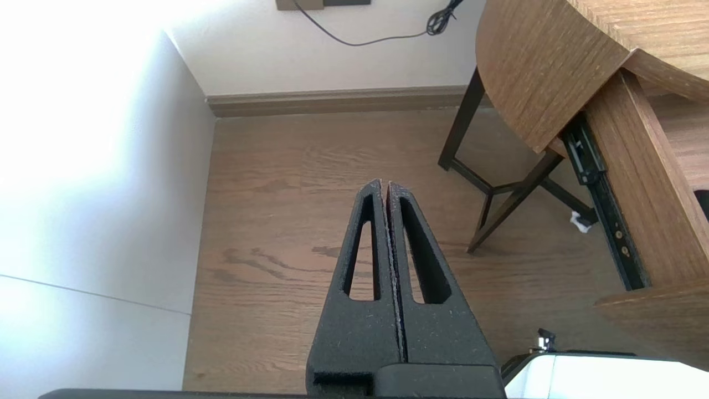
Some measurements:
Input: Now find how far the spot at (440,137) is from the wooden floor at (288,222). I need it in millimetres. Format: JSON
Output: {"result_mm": 476}
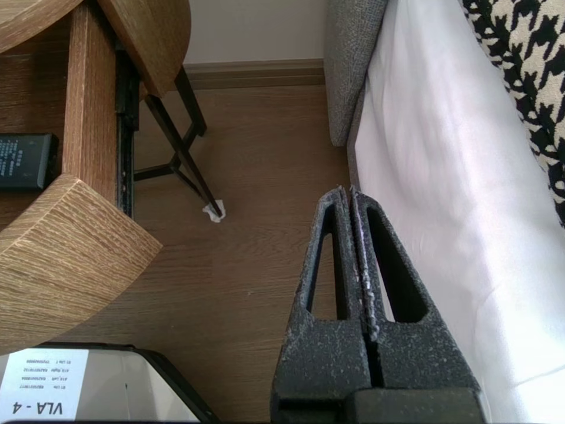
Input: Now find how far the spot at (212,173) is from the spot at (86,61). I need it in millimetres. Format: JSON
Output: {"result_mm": 717}
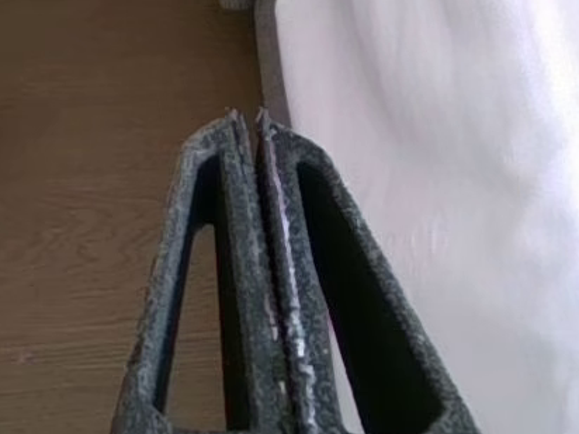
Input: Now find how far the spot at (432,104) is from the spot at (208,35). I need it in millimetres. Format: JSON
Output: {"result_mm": 746}
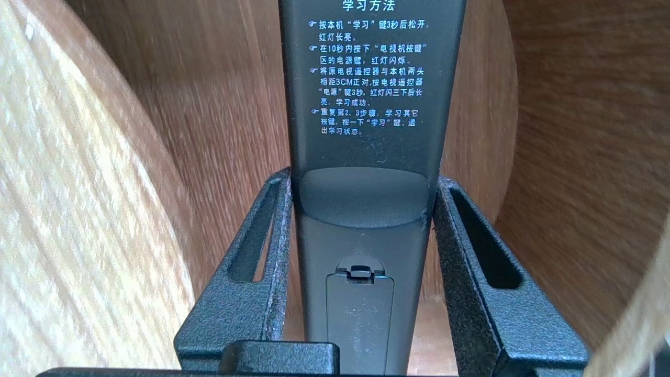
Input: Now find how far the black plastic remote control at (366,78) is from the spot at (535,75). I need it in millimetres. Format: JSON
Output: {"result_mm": 143}
